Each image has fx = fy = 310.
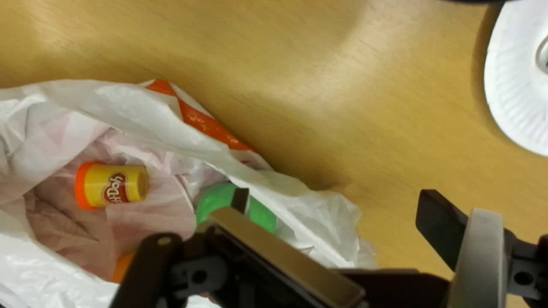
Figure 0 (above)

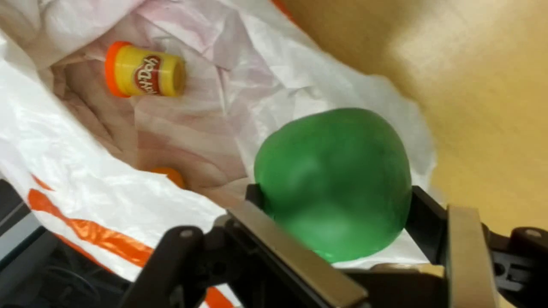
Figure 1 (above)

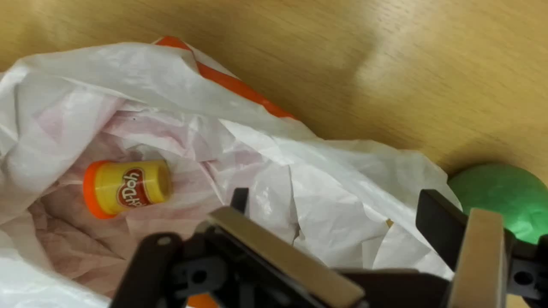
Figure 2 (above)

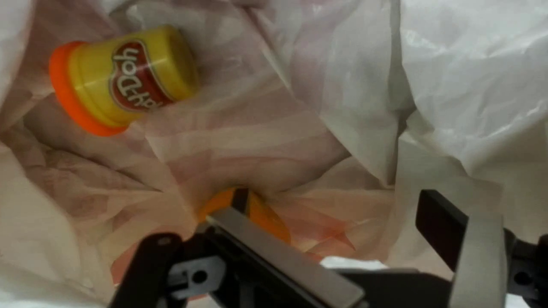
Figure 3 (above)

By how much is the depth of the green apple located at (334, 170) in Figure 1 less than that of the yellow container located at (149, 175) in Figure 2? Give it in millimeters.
125 mm.
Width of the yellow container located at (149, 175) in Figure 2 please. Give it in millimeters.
40 mm.
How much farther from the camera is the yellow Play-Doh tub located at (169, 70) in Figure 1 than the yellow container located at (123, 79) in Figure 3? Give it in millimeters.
127 mm.
